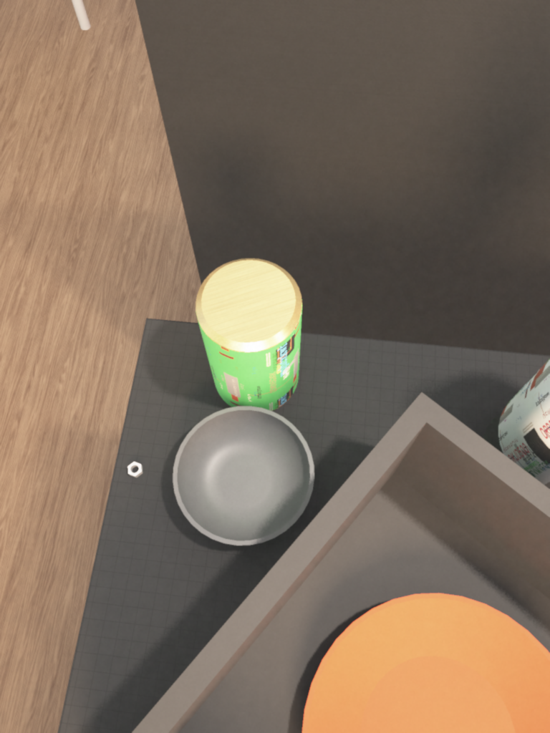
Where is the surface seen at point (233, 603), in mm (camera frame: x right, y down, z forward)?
(-29, 163, 437)

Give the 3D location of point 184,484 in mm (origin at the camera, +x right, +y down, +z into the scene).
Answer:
(-64, 84, 452)

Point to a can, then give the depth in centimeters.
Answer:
(251, 332), 38.3 centimeters

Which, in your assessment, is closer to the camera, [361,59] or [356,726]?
[356,726]

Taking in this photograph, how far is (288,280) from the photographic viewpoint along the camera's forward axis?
1.303 ft

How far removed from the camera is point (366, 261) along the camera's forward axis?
72.6cm

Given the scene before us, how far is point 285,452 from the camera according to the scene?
1.539 ft

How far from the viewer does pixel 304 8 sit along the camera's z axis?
445 mm

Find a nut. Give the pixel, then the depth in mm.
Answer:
(137, 472), 469 mm

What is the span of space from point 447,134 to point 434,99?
1.57 inches

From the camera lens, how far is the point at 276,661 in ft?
1.371

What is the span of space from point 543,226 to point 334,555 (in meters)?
0.400

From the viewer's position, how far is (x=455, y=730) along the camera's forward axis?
1.304ft

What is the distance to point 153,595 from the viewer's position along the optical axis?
44.0 cm

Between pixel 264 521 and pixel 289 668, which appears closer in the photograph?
pixel 289 668

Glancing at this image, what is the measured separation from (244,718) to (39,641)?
92.2 cm

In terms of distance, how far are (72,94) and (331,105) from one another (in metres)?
1.426

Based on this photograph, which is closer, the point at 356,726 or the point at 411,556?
the point at 356,726

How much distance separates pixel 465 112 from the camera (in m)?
0.513
